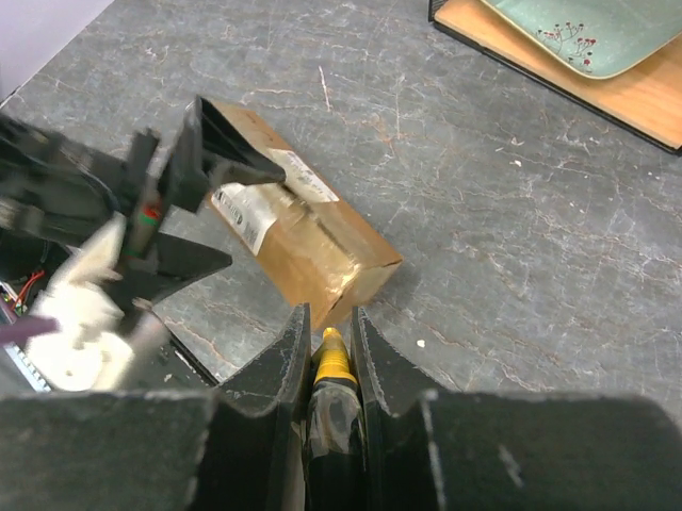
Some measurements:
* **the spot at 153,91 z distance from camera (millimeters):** 530
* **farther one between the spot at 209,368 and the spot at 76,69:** spot at 76,69
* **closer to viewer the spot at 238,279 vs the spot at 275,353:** spot at 275,353
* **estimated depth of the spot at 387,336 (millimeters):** 382
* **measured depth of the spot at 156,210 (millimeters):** 206
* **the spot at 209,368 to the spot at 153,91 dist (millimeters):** 364
